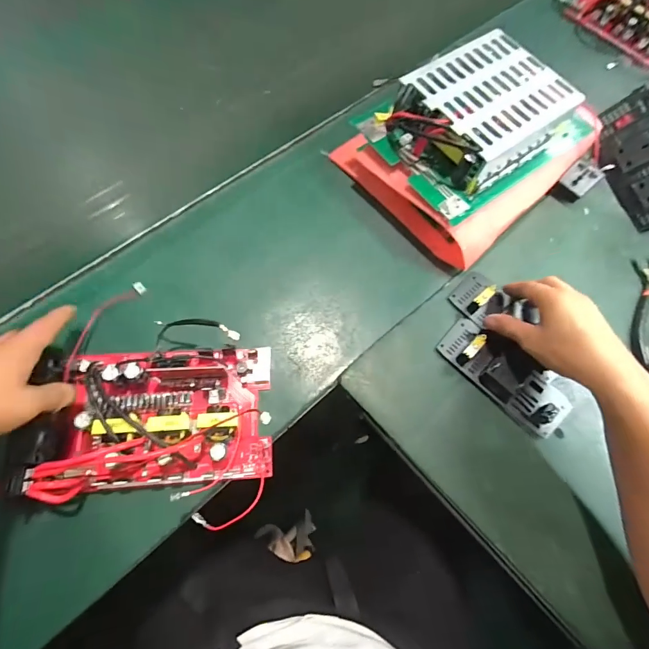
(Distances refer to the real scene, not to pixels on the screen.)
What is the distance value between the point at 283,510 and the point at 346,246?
75.5 centimetres

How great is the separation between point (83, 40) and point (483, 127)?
72.9 cm

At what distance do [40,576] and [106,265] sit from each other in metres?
0.304

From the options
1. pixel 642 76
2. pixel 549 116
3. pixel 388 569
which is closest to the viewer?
pixel 549 116

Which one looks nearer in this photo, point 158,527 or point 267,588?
point 158,527

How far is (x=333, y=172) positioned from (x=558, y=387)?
36.9 cm

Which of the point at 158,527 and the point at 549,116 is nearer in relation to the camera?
the point at 158,527

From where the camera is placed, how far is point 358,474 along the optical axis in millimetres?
521

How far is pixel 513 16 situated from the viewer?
25.59 inches

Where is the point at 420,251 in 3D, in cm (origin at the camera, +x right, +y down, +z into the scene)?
(11.9, -9.1, 47.6)

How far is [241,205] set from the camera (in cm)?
48.4

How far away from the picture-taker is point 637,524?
0.317 metres

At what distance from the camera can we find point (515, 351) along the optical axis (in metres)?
0.401

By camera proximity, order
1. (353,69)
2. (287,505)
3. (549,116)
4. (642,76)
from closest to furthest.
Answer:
(549,116) < (642,76) < (353,69) < (287,505)

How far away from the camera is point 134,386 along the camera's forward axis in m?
0.384

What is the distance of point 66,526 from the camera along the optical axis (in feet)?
1.115

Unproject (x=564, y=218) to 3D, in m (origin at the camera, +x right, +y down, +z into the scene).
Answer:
(0.316, -0.140, 0.503)

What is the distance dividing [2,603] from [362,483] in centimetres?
37.6

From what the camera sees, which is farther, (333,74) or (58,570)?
(333,74)

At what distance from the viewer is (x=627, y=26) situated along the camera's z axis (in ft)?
2.043

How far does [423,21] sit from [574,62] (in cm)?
28.9

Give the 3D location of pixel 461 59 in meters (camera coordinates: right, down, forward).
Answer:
(0.156, -0.303, 0.437)

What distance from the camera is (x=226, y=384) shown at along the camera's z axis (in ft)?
1.302
